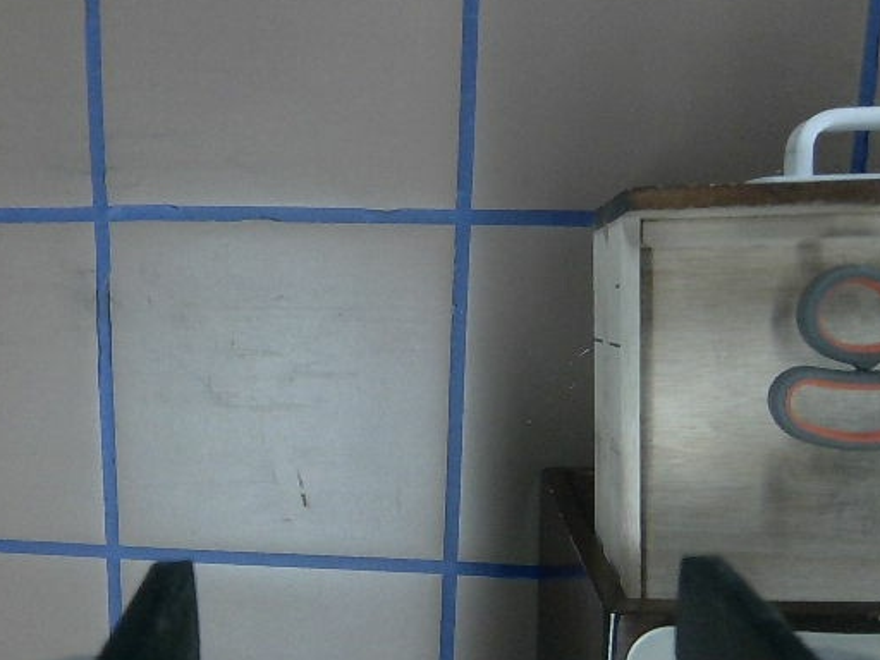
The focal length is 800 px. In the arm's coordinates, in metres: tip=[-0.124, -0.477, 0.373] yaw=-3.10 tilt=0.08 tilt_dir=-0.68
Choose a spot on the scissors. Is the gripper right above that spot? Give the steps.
Scissors: pixel (791, 382)
Going straight down, the gripper lands at: (446, 343)
Error right in the image ≈ 0.169 m
Error up in the image ≈ -0.007 m
Image right, in the arm's axes = (cos(yaw), sin(yaw)) = (cos(-3.10), sin(-3.10)) = (-0.999, -0.042)
Image up, in the arm's axes = (-sin(yaw), cos(yaw)) = (0.042, -0.999)
Move = error right × image right + error up × image up = 0.169 × (-0.999, -0.042) + (-0.007) × (0.042, -0.999) = (-0.169, 0.000) m
New position = tip + move = (-0.124, -0.477) + (-0.169, 0.000) = (-0.293, -0.477) m
Distance to move = √((-0.169)² + 0.000²) = 0.169 m
Lined up (within 0.02 m)? 0.169 ≥ 0.02, so no
